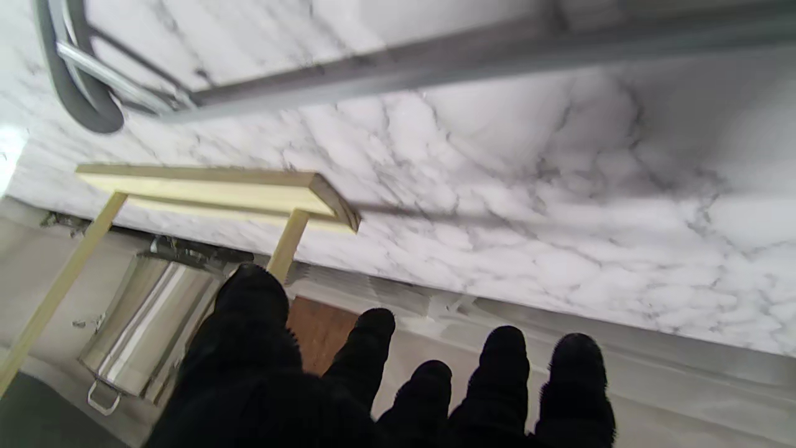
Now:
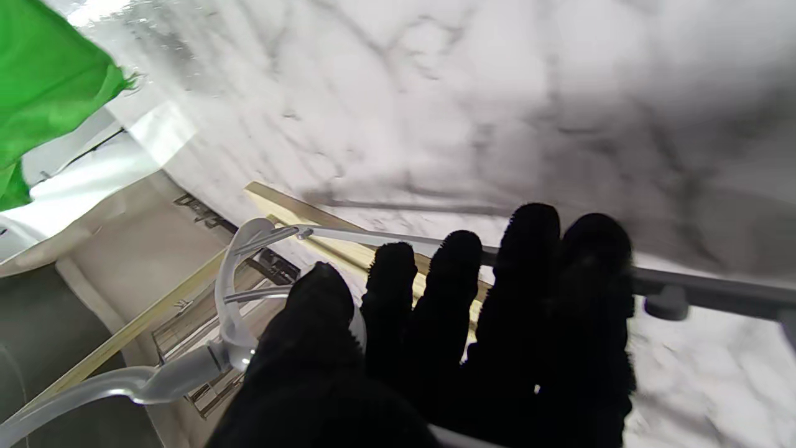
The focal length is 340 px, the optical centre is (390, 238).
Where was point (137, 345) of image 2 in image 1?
[64, 373]
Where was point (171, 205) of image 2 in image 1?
[39, 230]
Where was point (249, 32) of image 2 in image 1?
out of view
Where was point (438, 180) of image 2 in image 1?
[183, 83]
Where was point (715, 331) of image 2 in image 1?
[424, 130]
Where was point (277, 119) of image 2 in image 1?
[30, 80]
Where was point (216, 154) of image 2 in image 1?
[28, 149]
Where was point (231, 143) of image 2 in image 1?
[26, 129]
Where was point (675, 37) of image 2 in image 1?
out of view
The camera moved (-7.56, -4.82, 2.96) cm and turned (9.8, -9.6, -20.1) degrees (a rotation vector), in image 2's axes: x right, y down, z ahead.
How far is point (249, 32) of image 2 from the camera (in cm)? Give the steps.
In image 1: out of view, so can't triangulate
Depth ≈ 19.5 cm
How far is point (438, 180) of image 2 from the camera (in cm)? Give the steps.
In image 1: (183, 83)
Lens distortion: small
Without the rotation = (183, 83) rotated by (-9.8, 9.6, 20.1) degrees = (311, 112)
Parallax in x = 311 - 438 = -127 px
Pixels from centre = 311 - 390 = -79 px
Depth = (focal length * move right - pixels from centre * move ahead) / parallax = (340 * (-7.56) - (-79) * 2.96) / (-127) = (-2570.4 - (-233.84)) / (-127) = -2336.56 / (-127) = 18.4 cm
